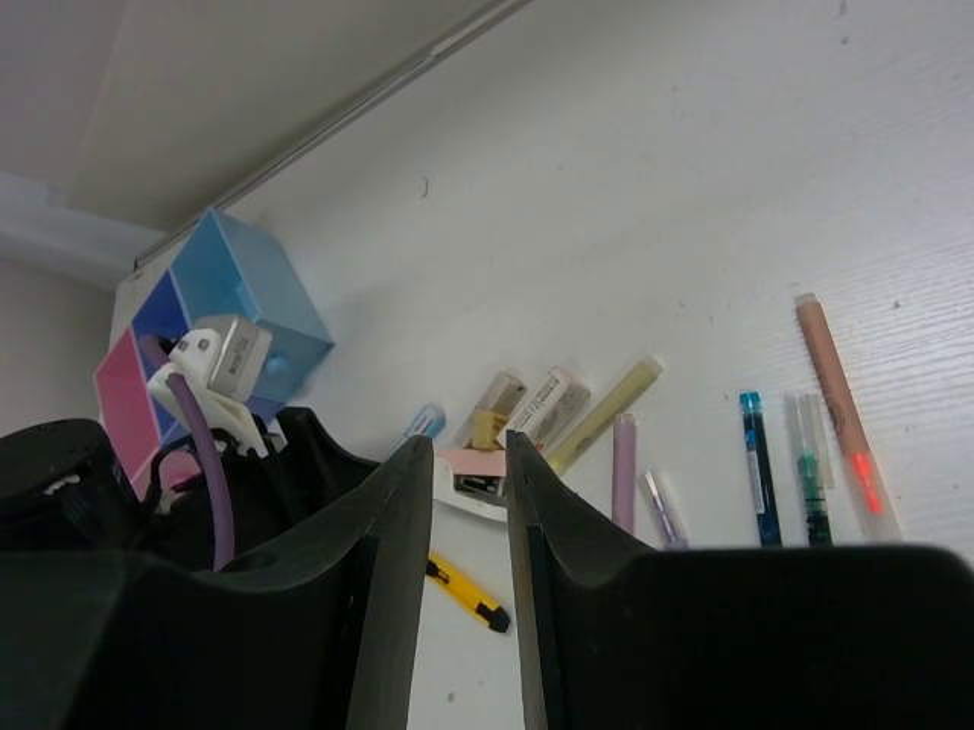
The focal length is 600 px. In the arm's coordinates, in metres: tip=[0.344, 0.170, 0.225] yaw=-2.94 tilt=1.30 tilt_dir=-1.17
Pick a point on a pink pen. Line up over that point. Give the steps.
Pink pen: at (624, 429)
Spot straight below the gripper: (712, 520)
Gap right in the picture ≈ -0.038 m
Gap up in the picture ≈ 0.052 m
Picture right, in the arm's axes = (cos(yaw), sin(yaw)) = (cos(-2.94), sin(-2.94)) = (-0.980, -0.200)
Picture up, in the arm's axes = (-sin(yaw), cos(yaw)) = (0.200, -0.980)
Move = gap right × picture right + gap up × picture up = -0.038 × (-0.980, -0.200) + 0.052 × (0.200, -0.980) = (0.048, -0.043) m
Goal = tip + move = (0.344, 0.170) + (0.048, -0.043) = (0.392, 0.127) m
Length of the move = √(0.048² + (-0.043)²) = 0.064 m
Lined up to begin with (within 0.02 m)? 0.064 ≥ 0.02, so no
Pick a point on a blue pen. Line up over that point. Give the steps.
Blue pen: at (758, 464)
Spot straight below the gripper: (712, 520)
Gap right in the picture ≈ 0.027 m
Gap up in the picture ≈ 0.023 m
Picture right, in the arm's axes = (cos(yaw), sin(yaw)) = (cos(-2.94), sin(-2.94)) = (-0.980, -0.200)
Picture up, in the arm's axes = (-sin(yaw), cos(yaw)) = (0.200, -0.980)
Move = gap right × picture right + gap up × picture up = 0.027 × (-0.980, -0.200) + 0.023 × (0.200, -0.980) = (-0.022, -0.028) m
Goal = tip + move = (0.344, 0.170) + (-0.022, -0.028) = (0.322, 0.142) m
Length of the move = √((-0.022)² + (-0.028)²) = 0.036 m
Lined up to begin with (within 0.02 m)? 0.036 ≥ 0.02, so no
